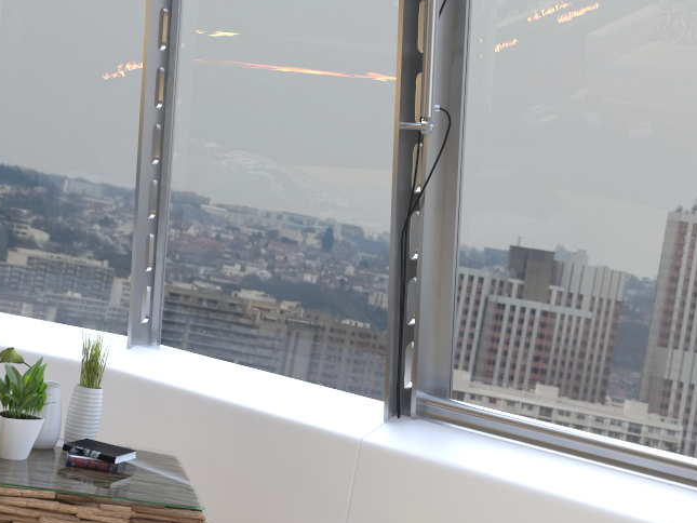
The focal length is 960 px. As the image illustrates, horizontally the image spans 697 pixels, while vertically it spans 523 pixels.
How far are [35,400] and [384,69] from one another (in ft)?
6.81

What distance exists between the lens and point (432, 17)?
12.5ft

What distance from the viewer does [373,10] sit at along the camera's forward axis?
4.28m

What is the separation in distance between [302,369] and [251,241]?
0.70m

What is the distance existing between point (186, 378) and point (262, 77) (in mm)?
1528

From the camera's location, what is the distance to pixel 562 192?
3958 millimetres

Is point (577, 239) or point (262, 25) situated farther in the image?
point (262, 25)

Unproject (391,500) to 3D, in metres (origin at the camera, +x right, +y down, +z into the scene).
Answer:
(0.17, 0.98, 3.95)

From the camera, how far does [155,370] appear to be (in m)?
4.80

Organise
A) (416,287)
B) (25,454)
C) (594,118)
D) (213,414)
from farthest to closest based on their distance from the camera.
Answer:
(213,414)
(416,287)
(594,118)
(25,454)

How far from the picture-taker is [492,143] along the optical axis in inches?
161

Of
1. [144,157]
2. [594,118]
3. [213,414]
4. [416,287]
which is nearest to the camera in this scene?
[594,118]

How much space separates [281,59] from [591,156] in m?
1.57

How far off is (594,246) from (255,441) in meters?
1.70

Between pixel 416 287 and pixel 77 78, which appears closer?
pixel 416 287

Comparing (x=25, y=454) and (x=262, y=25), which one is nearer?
(x=25, y=454)

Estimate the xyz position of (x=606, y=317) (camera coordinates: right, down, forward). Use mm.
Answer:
(1038, 224, 3950)

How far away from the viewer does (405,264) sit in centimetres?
412

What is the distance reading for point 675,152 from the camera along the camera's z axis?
3.70m

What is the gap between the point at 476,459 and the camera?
3882 mm

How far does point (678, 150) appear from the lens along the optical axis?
369 cm

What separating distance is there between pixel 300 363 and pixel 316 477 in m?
0.82

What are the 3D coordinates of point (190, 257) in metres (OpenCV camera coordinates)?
(-0.85, -0.02, 5.12)
